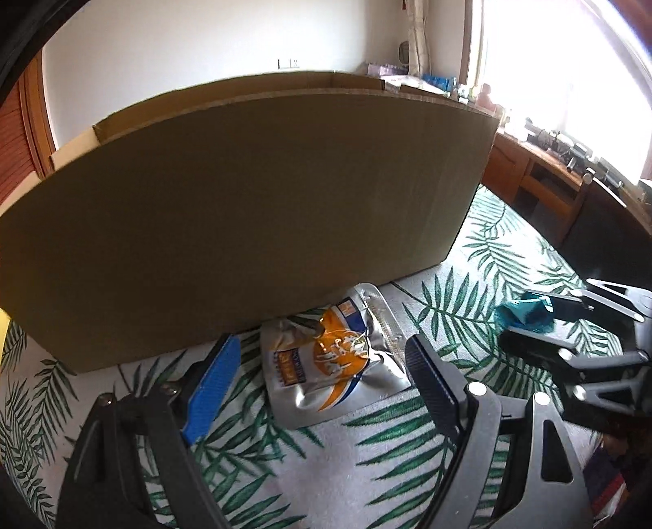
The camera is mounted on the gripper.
Operator: If you stretched a string from the large cardboard box at pixel (244, 211) straight to the point at (272, 366), how long would it be?
Robot: 81 millimeters
Operator: If you stretched a string from the point at (237, 157) straight to the silver-and-orange snack pouch at pixel (326, 362), how long would it be?
Robot: 101 millimeters
Operator: If you stretched a string from the point at (531, 206) straight to the point at (504, 438), how long would it be?
Robot: 1315 millimeters
Operator: If you stretched a string from the point at (403, 257) straight to the point at (283, 351), how long would it be?
Robot: 94 millimeters
Operator: How far is the large cardboard box at pixel (244, 211) from me, looking through this camera?
Robot: 87 millimeters
Operator: Estimate the distance between the camera and the silver-and-orange snack pouch at pixel (326, 362).
Robot: 122 millimeters
Operator: Estimate depth: the point at (114, 286).
Robot: 80 millimeters
